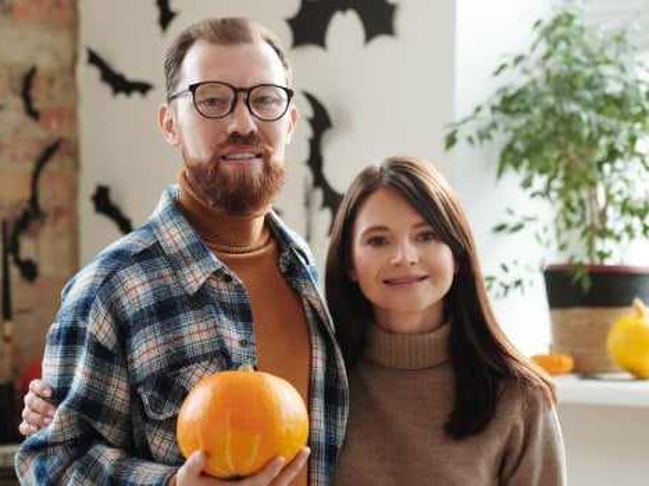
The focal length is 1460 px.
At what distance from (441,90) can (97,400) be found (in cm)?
141

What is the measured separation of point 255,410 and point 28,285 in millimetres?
1981

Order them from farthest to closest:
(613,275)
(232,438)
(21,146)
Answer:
(21,146) → (613,275) → (232,438)

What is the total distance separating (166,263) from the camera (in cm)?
187

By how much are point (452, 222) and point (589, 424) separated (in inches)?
45.9

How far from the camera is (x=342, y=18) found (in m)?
3.13

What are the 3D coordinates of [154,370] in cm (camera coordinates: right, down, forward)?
(-21, 16, 181)

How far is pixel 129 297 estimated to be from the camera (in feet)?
5.98

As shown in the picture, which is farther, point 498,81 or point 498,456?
point 498,81

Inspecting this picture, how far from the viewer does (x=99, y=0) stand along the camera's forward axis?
3511 mm

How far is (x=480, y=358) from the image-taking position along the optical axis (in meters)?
2.04

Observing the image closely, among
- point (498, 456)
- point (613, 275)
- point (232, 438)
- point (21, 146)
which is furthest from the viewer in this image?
point (21, 146)

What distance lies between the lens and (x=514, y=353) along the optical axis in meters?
2.06

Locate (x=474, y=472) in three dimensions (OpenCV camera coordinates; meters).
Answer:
(0.20, 0.31, 1.96)

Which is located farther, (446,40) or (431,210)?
(446,40)

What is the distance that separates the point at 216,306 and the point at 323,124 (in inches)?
53.3

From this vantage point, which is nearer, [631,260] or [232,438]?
[232,438]

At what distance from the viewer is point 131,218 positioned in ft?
11.5

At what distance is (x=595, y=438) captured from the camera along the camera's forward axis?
3.04 meters

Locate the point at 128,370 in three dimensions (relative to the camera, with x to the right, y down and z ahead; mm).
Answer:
(-246, 160, 1825)

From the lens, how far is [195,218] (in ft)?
6.36

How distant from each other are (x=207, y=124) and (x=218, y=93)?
4 cm

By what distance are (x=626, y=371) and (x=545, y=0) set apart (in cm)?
86
